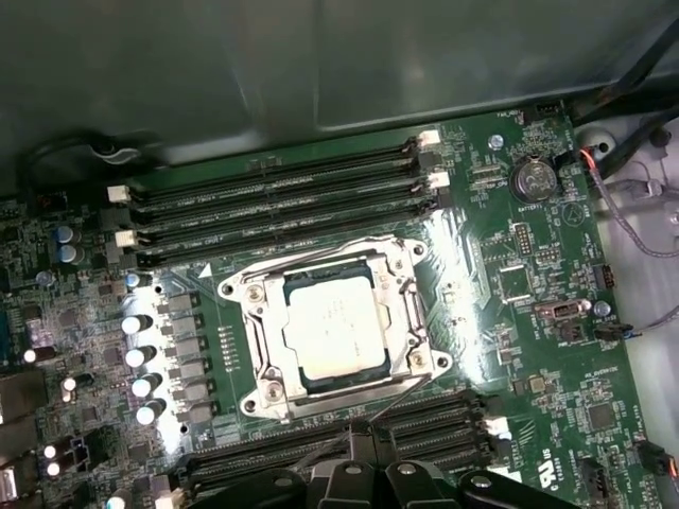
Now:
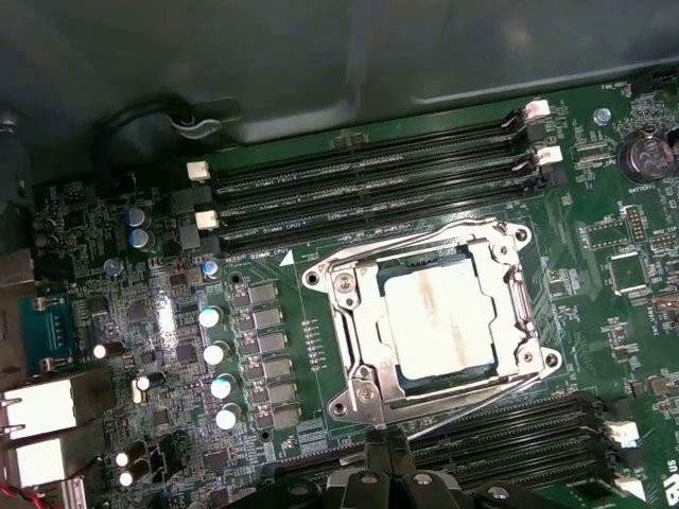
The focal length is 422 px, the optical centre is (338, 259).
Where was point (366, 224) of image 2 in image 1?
[277, 240]
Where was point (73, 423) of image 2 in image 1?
[3, 420]
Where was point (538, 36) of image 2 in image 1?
[416, 79]
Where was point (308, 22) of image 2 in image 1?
[193, 76]
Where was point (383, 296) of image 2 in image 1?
[288, 305]
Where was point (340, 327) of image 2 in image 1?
[251, 332]
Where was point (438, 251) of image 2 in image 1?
[343, 265]
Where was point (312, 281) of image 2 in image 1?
[227, 292]
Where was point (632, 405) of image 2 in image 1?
[514, 401]
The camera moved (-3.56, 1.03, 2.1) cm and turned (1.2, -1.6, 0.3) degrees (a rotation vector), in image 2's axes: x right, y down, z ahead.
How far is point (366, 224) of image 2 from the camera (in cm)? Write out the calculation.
Same point in image 1: (277, 240)
Lens distortion: small
With the camera's turn undone = (277, 240) rotated by (-1.2, 1.6, -0.3) degrees = (289, 249)
Disparity in x = 289 − 366 = -77 px
Pixels from centre = 289 − 338 = -49 px
Depth = (focal length × move right − pixels from centre × move ahead) ÷ disparity = (422 × (-3.56) − (-49) × 2.1) ÷ (-77) = (-1502.32 − (-102.9)) ÷ (-77) = -1399.42 ÷ (-77) = 18.2 cm
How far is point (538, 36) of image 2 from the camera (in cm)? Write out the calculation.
Same point in image 1: (416, 79)
Lens distortion: small
With the camera's turn undone = (416, 79) rotated by (-1.2, 1.6, -0.3) degrees = (427, 88)
Disparity in x = 427 − 538 = -111 px
Pixels from centre = 427 − 338 = 89 px
Depth = (focal length × move right − pixels from centre × move ahead) ÷ disparity = (422 × (-3.56) − 89 × 2.1) ÷ (-111) = (-1502.32 − 186.9) ÷ (-111) = -1689.22 ÷ (-111) = 15.2 cm
